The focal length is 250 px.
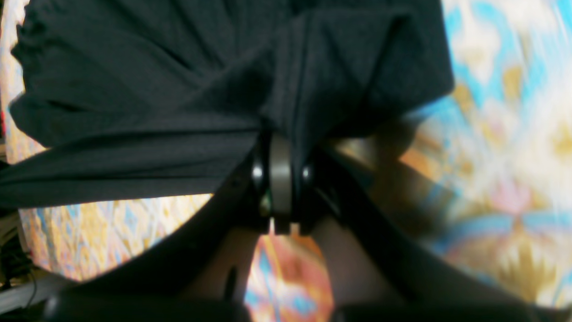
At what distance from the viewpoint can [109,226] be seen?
11.68 inches

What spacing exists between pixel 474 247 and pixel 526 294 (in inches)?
0.80

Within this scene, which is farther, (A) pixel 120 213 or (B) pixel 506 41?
(A) pixel 120 213

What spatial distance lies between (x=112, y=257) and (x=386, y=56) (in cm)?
36.3

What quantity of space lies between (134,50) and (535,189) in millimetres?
252

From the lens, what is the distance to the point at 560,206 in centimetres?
7.5

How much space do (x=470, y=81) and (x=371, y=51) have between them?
0.04 metres

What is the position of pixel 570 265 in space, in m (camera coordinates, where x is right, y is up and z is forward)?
(0.088, -0.032, 0.075)

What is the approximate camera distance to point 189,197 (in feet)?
0.63

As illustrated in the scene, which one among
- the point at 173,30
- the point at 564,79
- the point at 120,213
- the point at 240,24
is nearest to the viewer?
the point at 564,79

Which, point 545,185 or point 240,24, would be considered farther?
point 240,24

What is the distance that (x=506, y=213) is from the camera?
0.272 ft

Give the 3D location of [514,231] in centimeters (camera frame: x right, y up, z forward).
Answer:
(7.6, -2.3, 8.2)

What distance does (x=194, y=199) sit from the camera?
18.8 centimetres

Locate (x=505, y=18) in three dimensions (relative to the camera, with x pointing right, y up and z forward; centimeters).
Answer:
(6.9, 4.5, 7.7)

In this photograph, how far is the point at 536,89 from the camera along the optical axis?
0.246 feet

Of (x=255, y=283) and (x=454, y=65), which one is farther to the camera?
(x=255, y=283)

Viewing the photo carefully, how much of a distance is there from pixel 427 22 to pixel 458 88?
0.03 metres

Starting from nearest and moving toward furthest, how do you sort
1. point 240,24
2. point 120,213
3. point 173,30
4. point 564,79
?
1. point 564,79
2. point 240,24
3. point 173,30
4. point 120,213

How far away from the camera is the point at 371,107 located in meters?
0.10

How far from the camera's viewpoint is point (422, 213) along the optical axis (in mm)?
98

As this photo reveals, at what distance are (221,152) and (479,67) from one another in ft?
0.42

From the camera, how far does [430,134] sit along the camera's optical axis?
9.3cm
